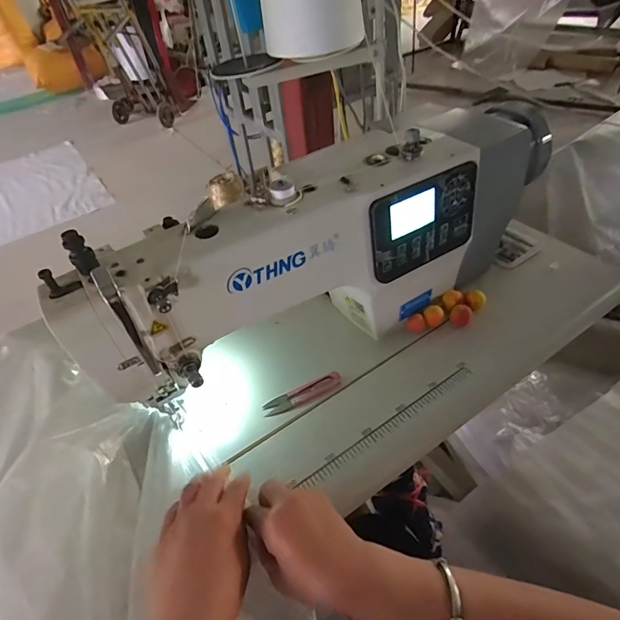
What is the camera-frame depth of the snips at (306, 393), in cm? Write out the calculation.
Edge pixels: (265, 412), (341, 377)
Real size parallel to the image plane ≈ 10.3 cm
Size in pixels = √((341 − 265)² + (412 − 377)²) = 84 px
Focal length ≈ 410 px
Depth = focal length × real size / size in pixels = 410 × 10.3 / 84 = 50.3 cm
